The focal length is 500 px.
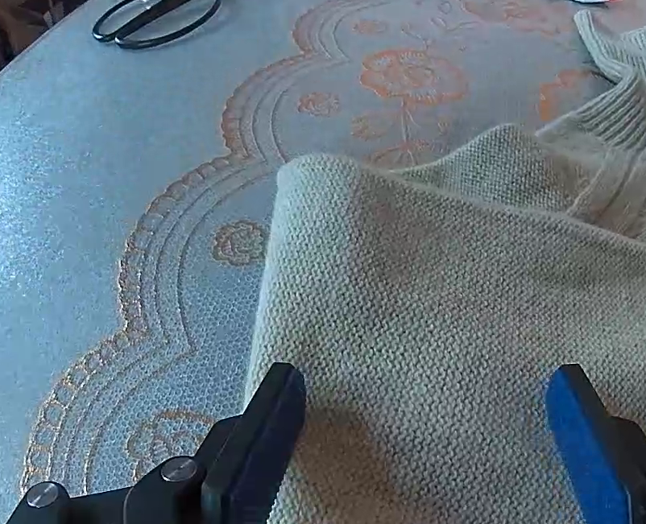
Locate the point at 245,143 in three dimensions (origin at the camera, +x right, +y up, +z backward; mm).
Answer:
(-35, 51, -214)

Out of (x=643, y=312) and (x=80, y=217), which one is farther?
(x=80, y=217)

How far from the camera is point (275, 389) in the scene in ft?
0.344

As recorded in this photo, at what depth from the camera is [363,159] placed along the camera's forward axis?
206 millimetres

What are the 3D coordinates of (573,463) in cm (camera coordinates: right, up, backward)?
(4.9, -4.2, -8.6)

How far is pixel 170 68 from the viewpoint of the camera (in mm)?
257

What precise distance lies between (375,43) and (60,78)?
0.194m

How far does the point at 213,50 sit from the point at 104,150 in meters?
0.094

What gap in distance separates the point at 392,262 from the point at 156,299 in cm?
8.3

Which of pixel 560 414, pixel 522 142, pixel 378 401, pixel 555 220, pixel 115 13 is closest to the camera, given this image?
pixel 560 414

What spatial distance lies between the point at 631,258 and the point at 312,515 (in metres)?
0.133

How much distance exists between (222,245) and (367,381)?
81 millimetres

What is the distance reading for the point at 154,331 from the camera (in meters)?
0.159

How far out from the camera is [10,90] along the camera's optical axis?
258 millimetres

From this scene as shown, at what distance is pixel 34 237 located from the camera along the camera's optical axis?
0.185m

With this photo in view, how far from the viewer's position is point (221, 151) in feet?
0.695

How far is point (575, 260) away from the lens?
0.148 metres

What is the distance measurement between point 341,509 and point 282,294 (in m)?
0.061

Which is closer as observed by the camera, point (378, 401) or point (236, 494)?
point (236, 494)

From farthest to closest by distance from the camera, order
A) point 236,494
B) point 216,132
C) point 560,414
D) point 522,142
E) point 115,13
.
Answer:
point 115,13
point 216,132
point 522,142
point 560,414
point 236,494

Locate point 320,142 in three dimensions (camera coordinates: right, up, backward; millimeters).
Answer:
(-2, 52, -214)

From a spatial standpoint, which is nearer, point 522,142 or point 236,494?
point 236,494

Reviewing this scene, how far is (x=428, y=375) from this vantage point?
0.127m
